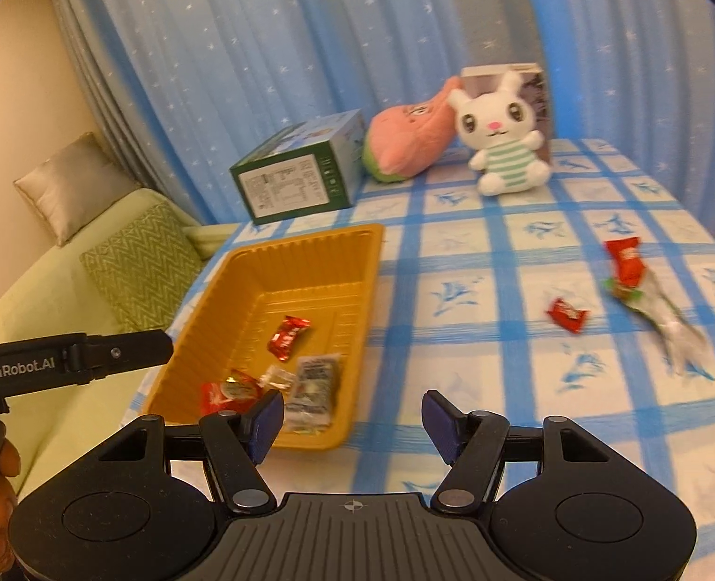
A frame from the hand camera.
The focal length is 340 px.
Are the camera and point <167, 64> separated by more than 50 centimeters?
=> Yep.
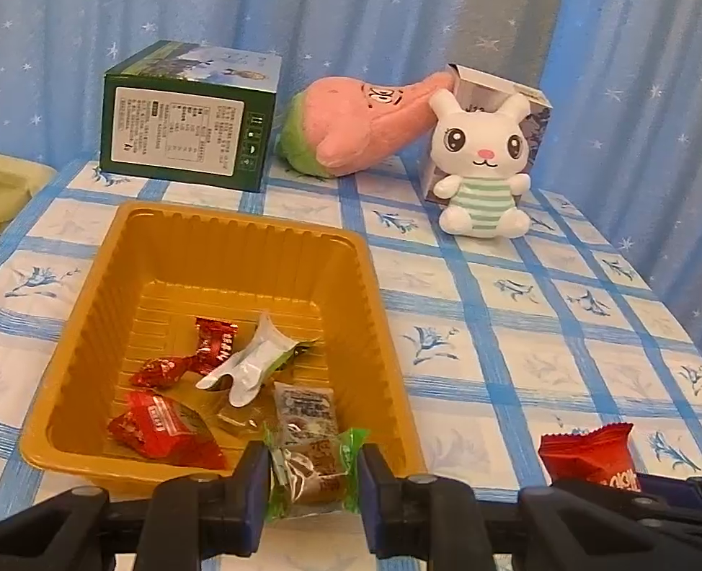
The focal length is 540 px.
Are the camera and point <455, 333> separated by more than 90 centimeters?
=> Nope.
